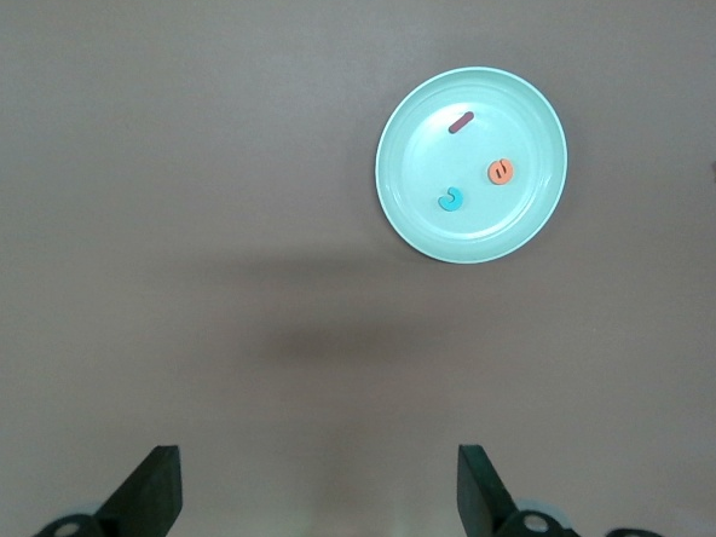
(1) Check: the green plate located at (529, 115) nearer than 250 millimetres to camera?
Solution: No
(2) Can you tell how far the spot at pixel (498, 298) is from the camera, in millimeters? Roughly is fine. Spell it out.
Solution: Five hundred forty-two millimetres
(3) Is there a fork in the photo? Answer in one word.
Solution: No
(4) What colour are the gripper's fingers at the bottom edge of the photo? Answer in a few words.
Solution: Black or very dark
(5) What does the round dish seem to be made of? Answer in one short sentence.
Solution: It seems to be made of plastic.
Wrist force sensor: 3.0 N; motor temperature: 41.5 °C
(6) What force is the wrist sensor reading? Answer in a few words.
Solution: 3.0 N
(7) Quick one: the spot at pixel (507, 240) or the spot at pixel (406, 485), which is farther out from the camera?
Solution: The spot at pixel (406, 485)
